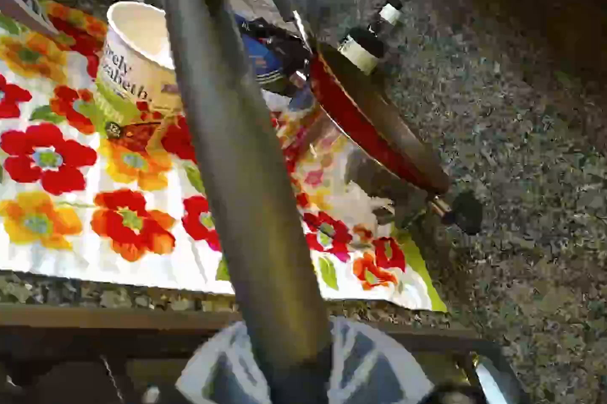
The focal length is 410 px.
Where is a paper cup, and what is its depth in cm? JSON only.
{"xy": [134, 64], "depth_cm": 28.6}
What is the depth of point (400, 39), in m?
0.74
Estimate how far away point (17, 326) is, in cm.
16.7
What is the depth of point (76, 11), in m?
0.41
